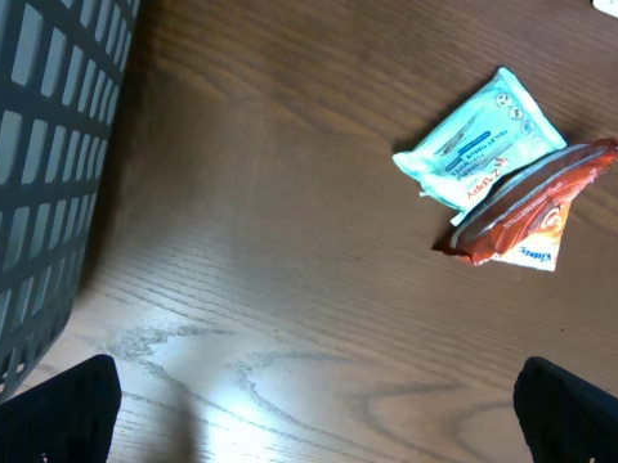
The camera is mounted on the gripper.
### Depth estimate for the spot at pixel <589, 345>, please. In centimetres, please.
40.9cm, roughly.

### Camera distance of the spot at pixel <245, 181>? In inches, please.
About 13.5in.

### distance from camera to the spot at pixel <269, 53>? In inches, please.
Estimated at 13.1in.

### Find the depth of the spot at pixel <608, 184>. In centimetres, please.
The depth is 39.1cm.

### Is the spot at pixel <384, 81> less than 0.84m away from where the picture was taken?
Yep.

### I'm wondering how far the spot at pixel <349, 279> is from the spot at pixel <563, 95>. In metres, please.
They're about 0.256m apart.

